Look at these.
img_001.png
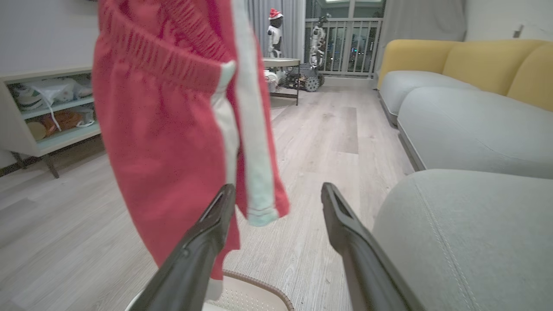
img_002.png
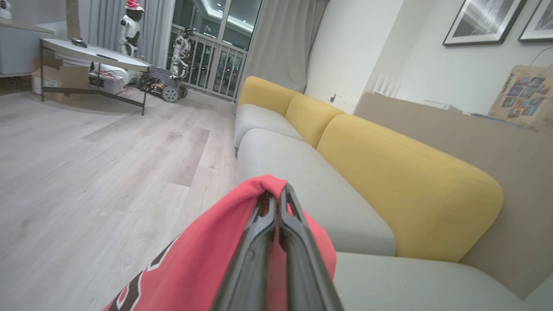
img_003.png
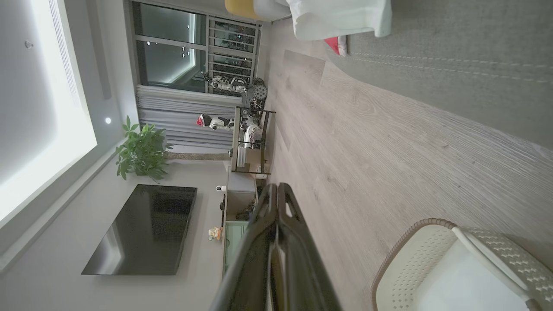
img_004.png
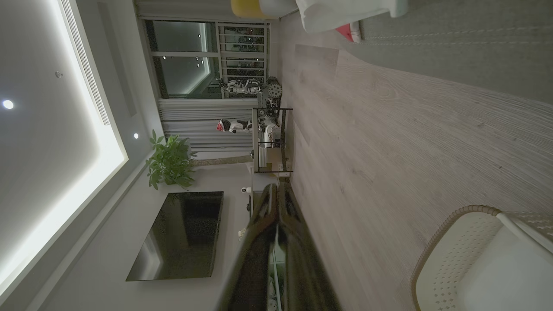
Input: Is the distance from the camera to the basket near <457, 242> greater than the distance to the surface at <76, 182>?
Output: No
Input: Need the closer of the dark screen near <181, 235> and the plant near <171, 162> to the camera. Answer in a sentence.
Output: Between the dark screen near <181, 235> and the plant near <171, 162>, the one more in the foreground is the dark screen.
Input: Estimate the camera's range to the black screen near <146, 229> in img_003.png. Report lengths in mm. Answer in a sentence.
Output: From the lens, the black screen near <146, 229> in img_003.png is about 2278 mm away.
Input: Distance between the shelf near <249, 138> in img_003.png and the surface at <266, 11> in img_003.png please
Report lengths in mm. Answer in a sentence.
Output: The distance from the shelf near <249, 138> in img_003.png to the surface at <266, 11> in img_003.png is 1746 mm.
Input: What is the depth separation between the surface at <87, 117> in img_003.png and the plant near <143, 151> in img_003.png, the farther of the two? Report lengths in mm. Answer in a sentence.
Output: With the surface at <87, 117> in img_003.png set to zero depth, the plant near <143, 151> in img_003.png sits at 480 mm.
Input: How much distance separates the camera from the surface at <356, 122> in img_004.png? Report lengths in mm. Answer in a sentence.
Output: The surface at <356, 122> in img_004.png lies at roughly 1009 mm from the camera.
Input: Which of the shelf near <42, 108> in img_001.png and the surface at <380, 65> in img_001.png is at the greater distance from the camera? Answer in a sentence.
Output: Checking the shelf near <42, 108> in img_001.png against the surface at <380, 65> in img_001.png, the farther from the camera turns out to be the surface at <380, 65> in img_001.png.
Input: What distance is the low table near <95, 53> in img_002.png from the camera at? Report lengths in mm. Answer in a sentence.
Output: The low table near <95, 53> in img_002.png has a depth from the camera of 1604 mm.
